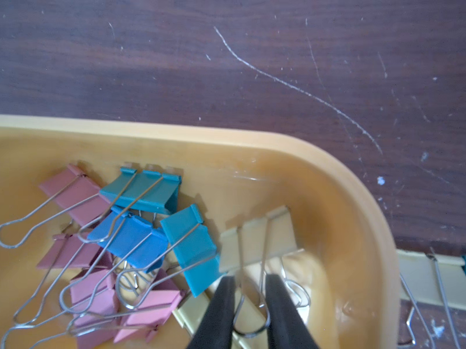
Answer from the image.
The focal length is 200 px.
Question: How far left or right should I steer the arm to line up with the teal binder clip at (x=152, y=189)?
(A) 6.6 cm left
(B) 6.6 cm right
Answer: A

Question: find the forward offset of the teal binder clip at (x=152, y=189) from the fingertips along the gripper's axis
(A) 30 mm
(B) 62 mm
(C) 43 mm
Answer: B

